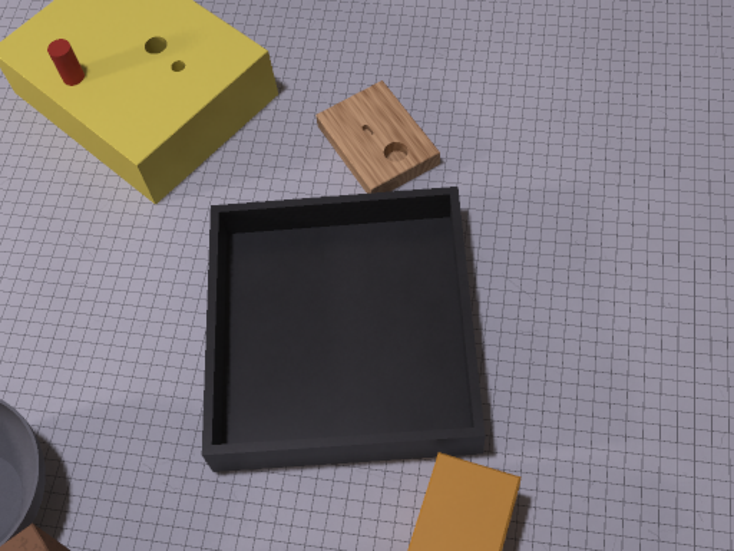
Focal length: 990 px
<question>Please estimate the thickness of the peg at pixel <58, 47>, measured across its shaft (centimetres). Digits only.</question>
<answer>1.3</answer>
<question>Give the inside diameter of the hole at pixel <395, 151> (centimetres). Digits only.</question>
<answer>1.4</answer>
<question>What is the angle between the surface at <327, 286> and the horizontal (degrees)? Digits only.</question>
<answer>0</answer>
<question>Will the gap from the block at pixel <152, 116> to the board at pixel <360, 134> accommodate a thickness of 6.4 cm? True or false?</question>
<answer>false</answer>
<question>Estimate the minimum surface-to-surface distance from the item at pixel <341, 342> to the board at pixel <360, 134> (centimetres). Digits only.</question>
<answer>1.2</answer>
